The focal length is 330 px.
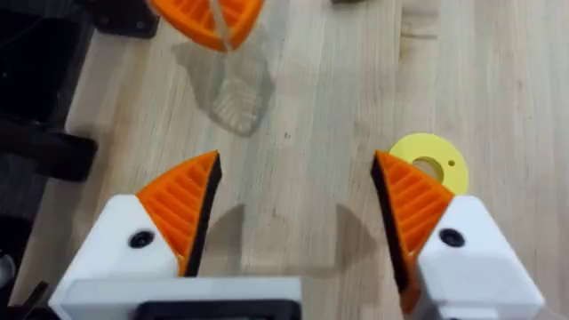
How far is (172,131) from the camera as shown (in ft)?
1.164

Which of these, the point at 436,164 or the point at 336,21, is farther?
the point at 336,21

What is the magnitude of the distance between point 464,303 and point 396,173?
7.5 cm

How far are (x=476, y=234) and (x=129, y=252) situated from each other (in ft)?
0.513

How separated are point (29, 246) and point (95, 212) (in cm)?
6.8

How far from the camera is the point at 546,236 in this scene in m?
0.344

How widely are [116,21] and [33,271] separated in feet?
0.902

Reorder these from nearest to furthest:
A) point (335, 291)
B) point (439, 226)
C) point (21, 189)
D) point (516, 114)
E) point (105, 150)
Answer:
point (439, 226), point (335, 291), point (105, 150), point (516, 114), point (21, 189)

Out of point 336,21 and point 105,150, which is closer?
point 105,150

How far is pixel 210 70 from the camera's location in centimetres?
37.3

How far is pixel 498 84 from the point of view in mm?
384

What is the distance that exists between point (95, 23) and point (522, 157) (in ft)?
1.649

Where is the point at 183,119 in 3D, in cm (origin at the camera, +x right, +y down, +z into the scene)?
(-11.5, -3.9, 35.8)

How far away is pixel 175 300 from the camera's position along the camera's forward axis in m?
0.110

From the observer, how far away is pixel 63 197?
13.16 inches

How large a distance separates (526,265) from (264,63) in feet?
1.162

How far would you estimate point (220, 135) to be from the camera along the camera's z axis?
356 millimetres

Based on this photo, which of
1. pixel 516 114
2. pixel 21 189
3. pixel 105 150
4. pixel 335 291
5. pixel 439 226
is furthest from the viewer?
pixel 21 189

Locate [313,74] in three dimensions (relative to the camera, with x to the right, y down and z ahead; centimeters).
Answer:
(2.9, -9.4, 37.8)

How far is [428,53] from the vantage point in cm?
39.0

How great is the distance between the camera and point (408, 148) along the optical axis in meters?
0.345

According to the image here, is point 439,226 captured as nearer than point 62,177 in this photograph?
Yes

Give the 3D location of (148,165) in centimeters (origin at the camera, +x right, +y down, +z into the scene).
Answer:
(-14.9, 1.1, 34.5)
